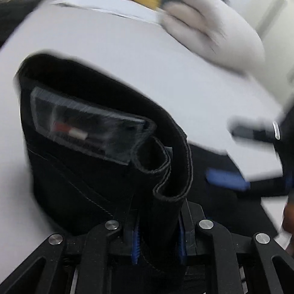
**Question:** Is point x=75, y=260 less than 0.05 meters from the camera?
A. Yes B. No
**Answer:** B

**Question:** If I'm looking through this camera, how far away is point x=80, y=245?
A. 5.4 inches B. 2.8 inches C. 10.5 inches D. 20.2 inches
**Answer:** B

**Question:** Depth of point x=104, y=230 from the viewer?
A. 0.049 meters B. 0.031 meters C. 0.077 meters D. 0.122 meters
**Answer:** C

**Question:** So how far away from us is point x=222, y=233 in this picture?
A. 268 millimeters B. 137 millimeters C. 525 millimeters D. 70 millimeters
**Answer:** D

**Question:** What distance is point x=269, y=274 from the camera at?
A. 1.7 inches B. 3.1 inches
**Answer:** A

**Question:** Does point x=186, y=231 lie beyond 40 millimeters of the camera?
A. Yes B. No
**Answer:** A

